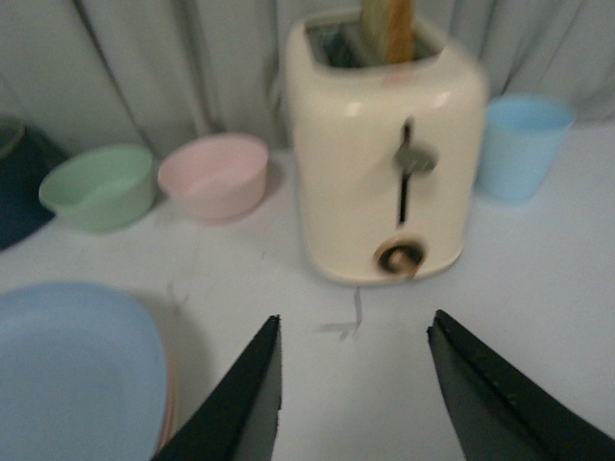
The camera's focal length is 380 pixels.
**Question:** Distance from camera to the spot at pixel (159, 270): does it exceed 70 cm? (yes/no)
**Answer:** No

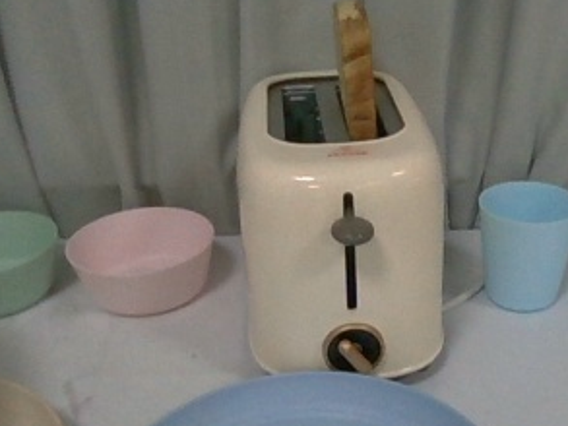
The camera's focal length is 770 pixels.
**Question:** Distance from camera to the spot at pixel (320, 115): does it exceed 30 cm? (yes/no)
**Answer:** Yes

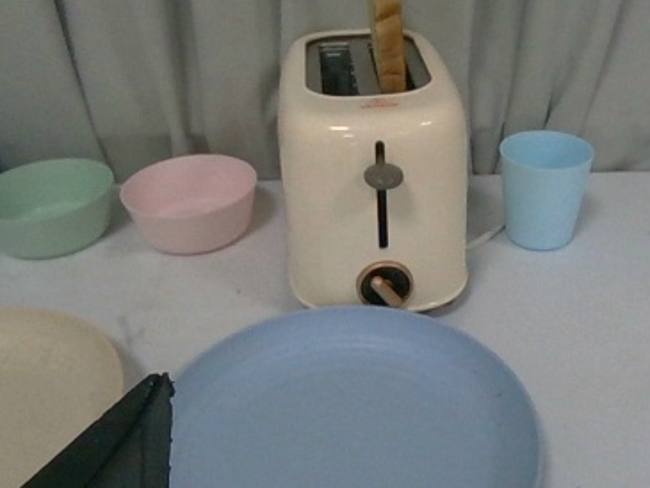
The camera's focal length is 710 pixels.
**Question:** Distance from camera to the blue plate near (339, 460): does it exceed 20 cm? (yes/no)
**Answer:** Yes

